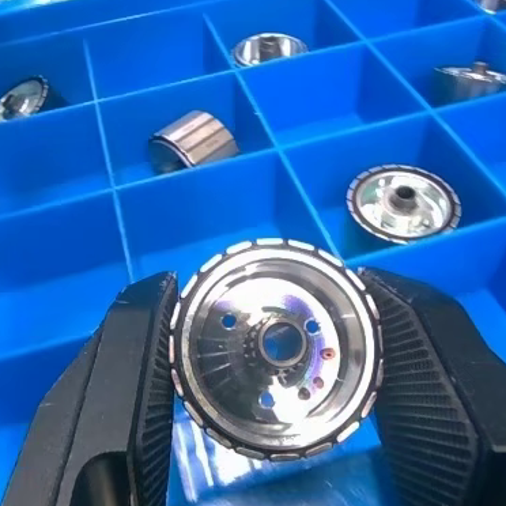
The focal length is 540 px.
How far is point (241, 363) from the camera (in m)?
0.091
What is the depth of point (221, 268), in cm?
9.6
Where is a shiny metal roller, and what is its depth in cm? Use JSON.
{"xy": [275, 355], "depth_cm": 9.1}
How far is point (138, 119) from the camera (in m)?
0.202
